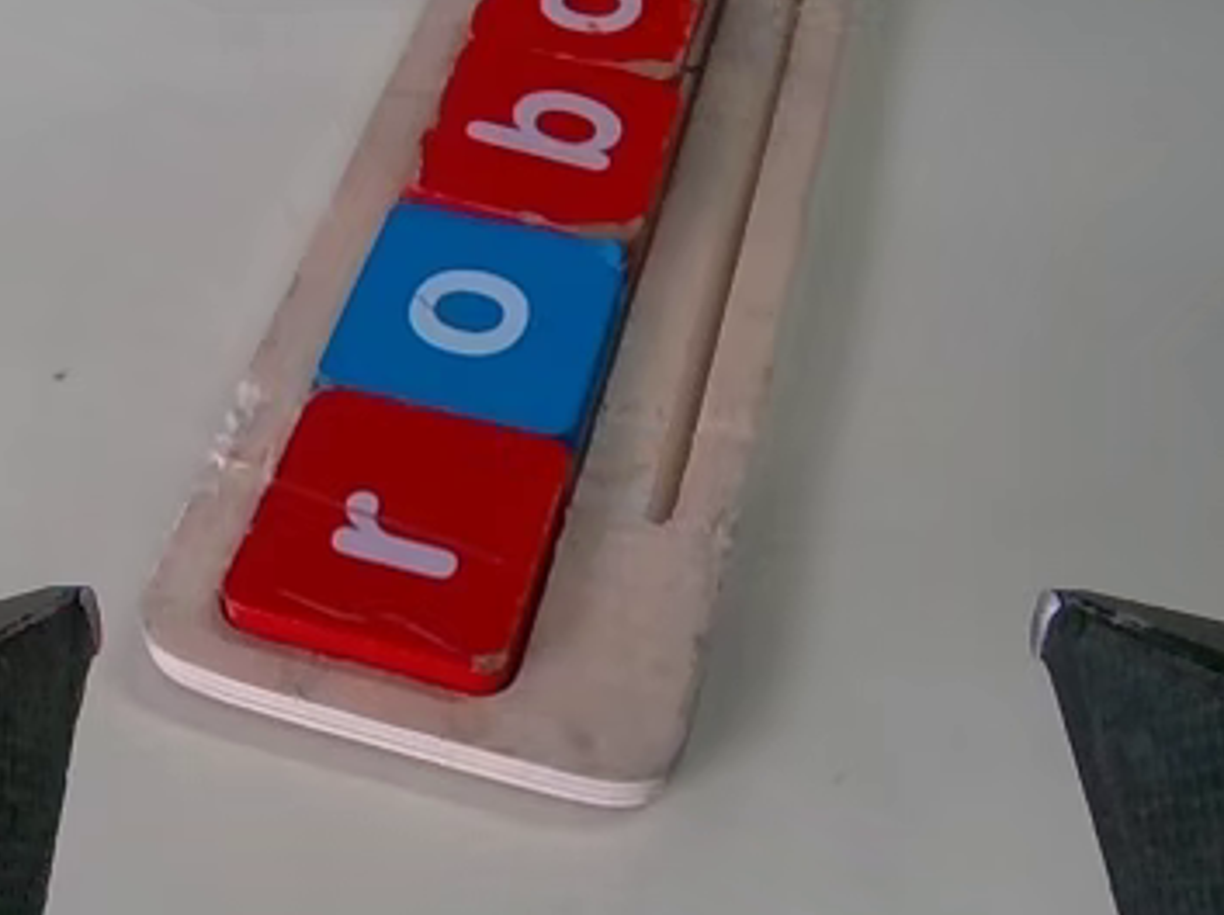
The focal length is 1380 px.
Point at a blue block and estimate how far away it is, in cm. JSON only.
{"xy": [483, 320], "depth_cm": 16.0}
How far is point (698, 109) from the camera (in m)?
0.188
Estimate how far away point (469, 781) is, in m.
0.140
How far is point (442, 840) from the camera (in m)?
0.137
